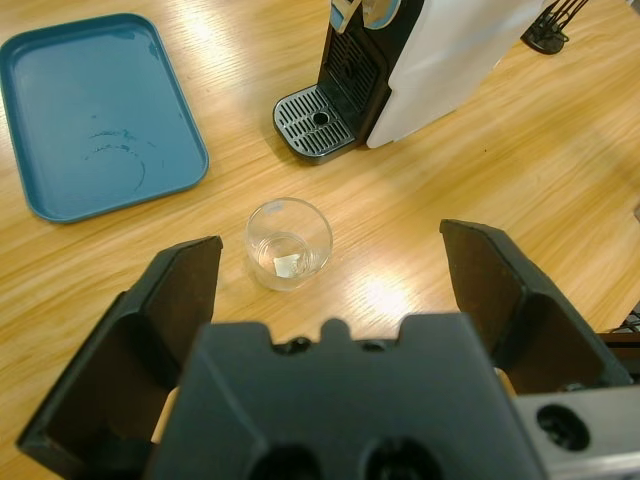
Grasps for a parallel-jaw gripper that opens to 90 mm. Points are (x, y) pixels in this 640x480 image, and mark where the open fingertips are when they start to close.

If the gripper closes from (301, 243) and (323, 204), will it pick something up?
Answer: Yes

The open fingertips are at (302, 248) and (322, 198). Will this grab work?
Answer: Yes

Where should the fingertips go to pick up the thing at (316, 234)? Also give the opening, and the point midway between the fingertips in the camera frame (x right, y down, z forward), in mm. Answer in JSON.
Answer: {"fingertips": [[242, 218], [270, 230]], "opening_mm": 28, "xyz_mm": [-65, -32, 277]}

